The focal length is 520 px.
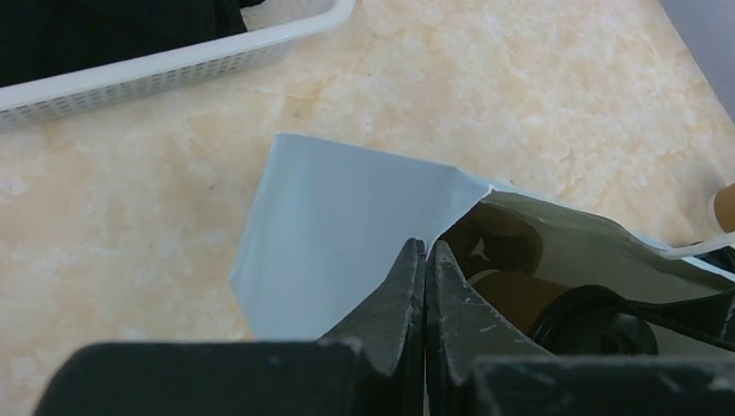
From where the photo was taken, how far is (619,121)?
583mm

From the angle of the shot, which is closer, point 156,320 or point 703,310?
point 703,310

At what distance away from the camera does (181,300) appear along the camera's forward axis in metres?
0.41

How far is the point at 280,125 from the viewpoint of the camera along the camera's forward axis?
0.47m

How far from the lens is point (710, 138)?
24.42 inches

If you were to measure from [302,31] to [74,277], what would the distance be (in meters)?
0.24

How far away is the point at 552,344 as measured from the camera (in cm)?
24.3

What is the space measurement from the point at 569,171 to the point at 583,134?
0.06m

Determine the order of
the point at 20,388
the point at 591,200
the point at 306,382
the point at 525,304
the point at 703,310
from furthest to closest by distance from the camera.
the point at 591,200 > the point at 20,388 > the point at 525,304 > the point at 703,310 > the point at 306,382

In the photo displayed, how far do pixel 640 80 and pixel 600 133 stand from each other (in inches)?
4.65

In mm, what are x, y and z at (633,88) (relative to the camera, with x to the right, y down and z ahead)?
(334, -150, 607)

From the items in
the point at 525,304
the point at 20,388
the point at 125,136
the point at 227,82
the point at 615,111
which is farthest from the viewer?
the point at 615,111

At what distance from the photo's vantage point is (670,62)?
0.64 metres

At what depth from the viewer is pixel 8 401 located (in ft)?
1.20

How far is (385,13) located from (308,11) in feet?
0.41

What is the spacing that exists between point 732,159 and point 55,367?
750 mm

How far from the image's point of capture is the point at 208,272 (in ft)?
1.38

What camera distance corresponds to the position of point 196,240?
16.70 inches

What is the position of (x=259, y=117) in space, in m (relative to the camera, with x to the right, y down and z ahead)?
(-0.094, -0.081, 0.468)

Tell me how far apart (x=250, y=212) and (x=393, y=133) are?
15.5cm

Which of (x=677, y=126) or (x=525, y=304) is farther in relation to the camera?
(x=677, y=126)

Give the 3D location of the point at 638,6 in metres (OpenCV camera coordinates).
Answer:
(0.372, -0.278, 0.657)
